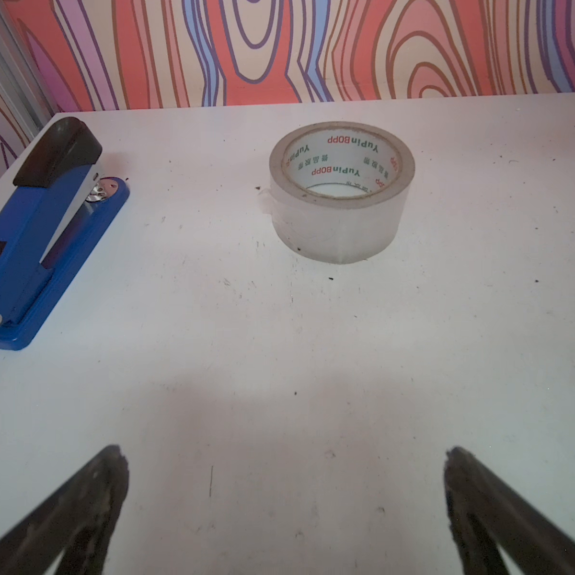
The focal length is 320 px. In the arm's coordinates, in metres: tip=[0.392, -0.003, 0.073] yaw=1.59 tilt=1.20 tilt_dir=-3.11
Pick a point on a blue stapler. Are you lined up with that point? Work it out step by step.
Blue stapler: pixel (36, 233)
Going straight down, the gripper lands at: (282, 504)
Gap right in the image ~ -0.152 m
Gap up in the image ~ 0.128 m
Image right, in the arm's axes = (cos(yaw), sin(yaw)) = (cos(1.59), sin(1.59)) = (-0.019, 1.000)
Image up, in the arm's axes = (-sin(yaw), cos(yaw)) = (-1.000, -0.019)
Move = gap right * image right + gap up * image up = -0.152 * (-0.019, 1.000) + 0.128 * (-1.000, -0.019) = (-0.125, -0.154) m
Goal = tip + move = (0.392, -0.003) + (-0.125, -0.154) = (0.267, -0.157) m
Distance to move = sqrt((-0.125)**2 + (-0.154)**2) = 0.198 m
Lined up (within 0.02 m)? 0.198 >= 0.02, so no
